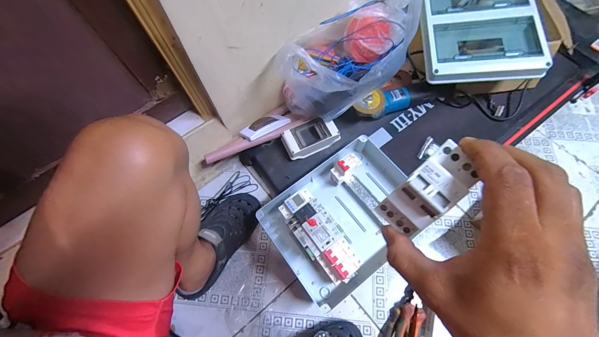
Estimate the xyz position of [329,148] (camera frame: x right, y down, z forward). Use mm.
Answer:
(88, -59, 758)

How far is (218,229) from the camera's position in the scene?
2.155ft

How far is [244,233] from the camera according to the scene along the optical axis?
68.8 centimetres

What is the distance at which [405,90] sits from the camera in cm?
72.9

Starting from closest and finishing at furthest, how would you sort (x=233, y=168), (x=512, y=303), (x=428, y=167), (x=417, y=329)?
(x=512, y=303) → (x=428, y=167) → (x=417, y=329) → (x=233, y=168)

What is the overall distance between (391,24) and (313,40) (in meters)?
0.192

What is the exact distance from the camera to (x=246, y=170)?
807mm

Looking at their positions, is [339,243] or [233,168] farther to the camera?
[233,168]

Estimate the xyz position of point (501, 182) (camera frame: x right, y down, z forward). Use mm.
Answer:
(124, 8, 158)

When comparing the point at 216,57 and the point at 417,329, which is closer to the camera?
the point at 216,57

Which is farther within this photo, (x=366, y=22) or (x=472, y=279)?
(x=366, y=22)

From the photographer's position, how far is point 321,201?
0.704 meters

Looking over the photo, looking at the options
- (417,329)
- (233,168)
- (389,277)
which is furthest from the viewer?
(233,168)

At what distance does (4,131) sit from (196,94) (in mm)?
339

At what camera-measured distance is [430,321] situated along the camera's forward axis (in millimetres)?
619

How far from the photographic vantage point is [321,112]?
66.4 cm

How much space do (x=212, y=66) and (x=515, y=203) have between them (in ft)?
1.843

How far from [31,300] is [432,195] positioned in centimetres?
43.0

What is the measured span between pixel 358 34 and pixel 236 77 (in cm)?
31.7

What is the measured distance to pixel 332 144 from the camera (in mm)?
752

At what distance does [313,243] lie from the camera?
0.571 m

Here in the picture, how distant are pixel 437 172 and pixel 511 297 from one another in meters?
0.084

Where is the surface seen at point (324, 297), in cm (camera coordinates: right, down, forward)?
(5.8, 29.9, 60.0)
